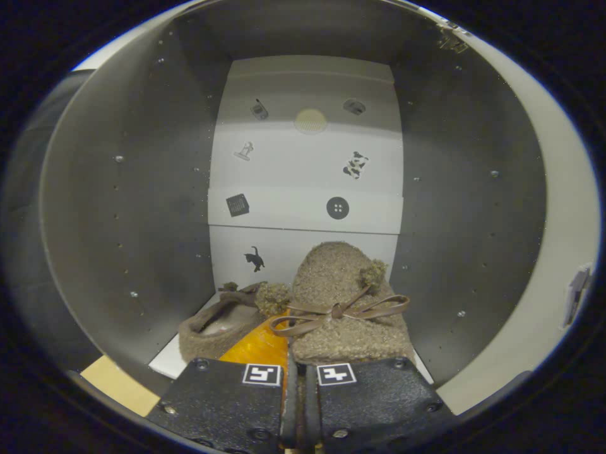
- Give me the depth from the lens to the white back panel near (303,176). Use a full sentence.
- The white back panel near (303,176) sits 0.339 m from the camera.
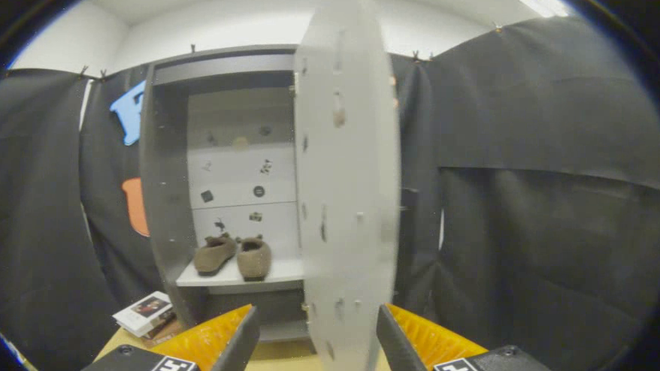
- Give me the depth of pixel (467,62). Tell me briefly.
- Pixel (467,62) sits 0.884 m from the camera.
